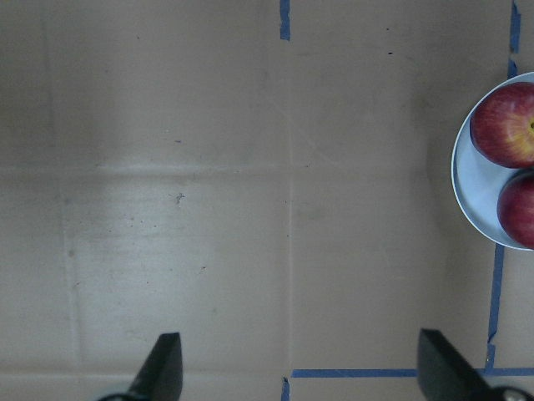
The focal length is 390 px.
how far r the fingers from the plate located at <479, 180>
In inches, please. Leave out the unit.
13.1

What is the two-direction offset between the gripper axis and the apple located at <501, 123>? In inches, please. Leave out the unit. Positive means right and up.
7.6, 4.2

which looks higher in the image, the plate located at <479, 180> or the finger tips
the plate located at <479, 180>

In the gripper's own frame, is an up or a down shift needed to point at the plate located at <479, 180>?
up

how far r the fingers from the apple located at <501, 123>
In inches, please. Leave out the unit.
11.6

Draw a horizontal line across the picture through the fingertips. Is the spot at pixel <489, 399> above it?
no

